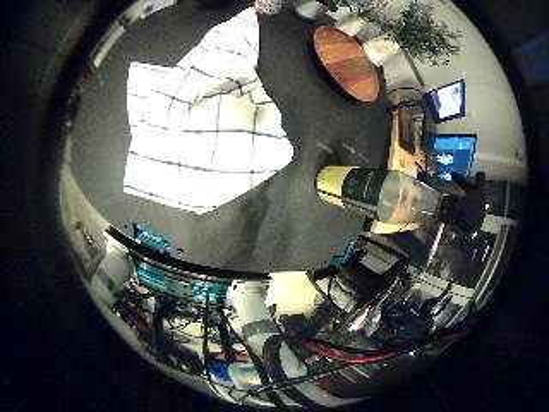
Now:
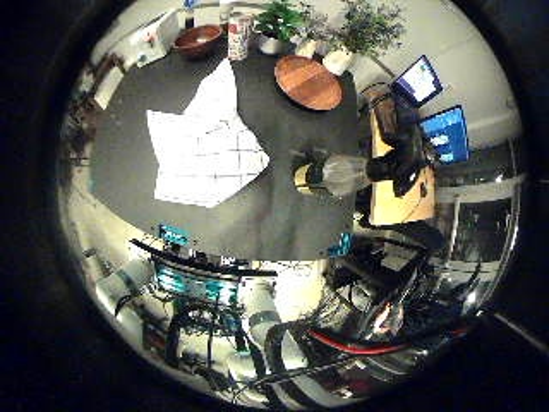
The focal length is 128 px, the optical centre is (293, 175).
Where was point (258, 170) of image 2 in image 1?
[276, 167]
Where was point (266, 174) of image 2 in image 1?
[286, 170]
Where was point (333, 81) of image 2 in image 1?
[373, 71]
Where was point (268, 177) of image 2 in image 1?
[286, 174]
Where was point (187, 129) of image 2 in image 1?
[179, 88]
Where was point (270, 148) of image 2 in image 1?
[294, 135]
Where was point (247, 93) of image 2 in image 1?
[274, 56]
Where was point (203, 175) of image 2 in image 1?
[193, 165]
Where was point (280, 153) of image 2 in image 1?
[305, 144]
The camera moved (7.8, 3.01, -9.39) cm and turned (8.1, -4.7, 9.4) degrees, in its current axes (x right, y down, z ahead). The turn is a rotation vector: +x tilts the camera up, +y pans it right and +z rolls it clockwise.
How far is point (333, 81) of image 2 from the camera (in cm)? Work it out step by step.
Same point in image 1: (373, 71)
Lens distortion: too large to triangulate
Estimated depth ≈ 43.6 cm
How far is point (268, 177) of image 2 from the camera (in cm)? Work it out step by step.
Same point in image 1: (286, 174)
Lens distortion: small
With the camera's turn undone = (286, 174) rotated by (-8.1, 4.7, -9.4) degrees = (298, 192)
Disparity in x = 298 - 268 = 30 px
Pixels from centre = 298 - 293 = 5 px
Depth = (focal length · move right - pixels from centre · move ahead) / disparity = (128 · 7.8 - 5 · (-9.39)) / 30 = (998.4 - (-46.95)) / 30 = 1045.35 / 30 = 34.8 cm
